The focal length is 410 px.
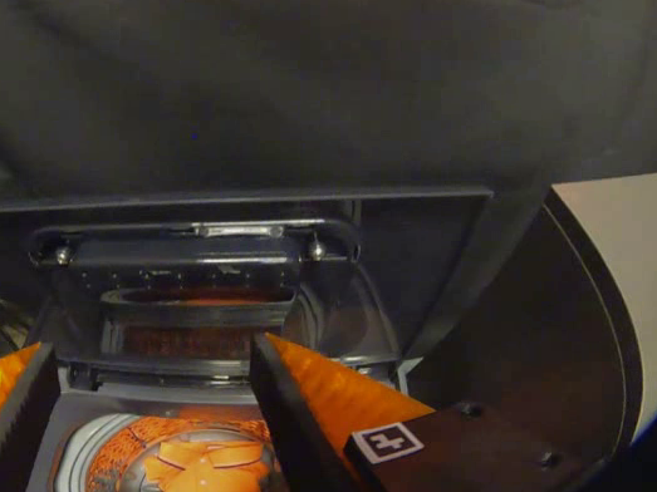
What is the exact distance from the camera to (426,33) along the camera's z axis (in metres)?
0.489

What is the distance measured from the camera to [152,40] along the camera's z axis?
16.79 inches

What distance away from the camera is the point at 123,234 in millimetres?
208

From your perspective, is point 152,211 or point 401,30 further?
point 401,30

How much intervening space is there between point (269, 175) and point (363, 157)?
0.152 m

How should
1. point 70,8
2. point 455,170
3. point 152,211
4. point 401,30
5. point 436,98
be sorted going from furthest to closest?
1. point 455,170
2. point 436,98
3. point 401,30
4. point 70,8
5. point 152,211

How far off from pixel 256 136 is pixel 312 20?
20.8 cm

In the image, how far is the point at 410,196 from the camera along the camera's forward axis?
0.741 ft

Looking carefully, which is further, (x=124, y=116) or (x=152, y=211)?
(x=124, y=116)

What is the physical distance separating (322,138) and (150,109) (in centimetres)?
25.6

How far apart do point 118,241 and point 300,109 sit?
0.408m

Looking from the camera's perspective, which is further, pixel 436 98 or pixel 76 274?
pixel 436 98

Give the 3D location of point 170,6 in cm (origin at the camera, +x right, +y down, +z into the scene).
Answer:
(-16.6, -33.5, 39.5)

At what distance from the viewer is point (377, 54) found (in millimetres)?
502

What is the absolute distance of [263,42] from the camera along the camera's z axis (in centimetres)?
46.0

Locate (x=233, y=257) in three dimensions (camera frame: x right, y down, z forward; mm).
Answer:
(-51, 7, 219)

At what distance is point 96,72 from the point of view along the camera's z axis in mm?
443

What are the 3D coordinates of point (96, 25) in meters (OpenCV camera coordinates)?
(-0.272, -0.326, 0.390)

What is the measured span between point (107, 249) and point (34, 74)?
1.467ft

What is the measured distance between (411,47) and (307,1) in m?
0.161

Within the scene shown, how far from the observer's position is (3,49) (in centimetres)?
37.5

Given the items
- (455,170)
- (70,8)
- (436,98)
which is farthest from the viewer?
(455,170)

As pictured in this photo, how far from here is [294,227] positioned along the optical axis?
22.8 cm
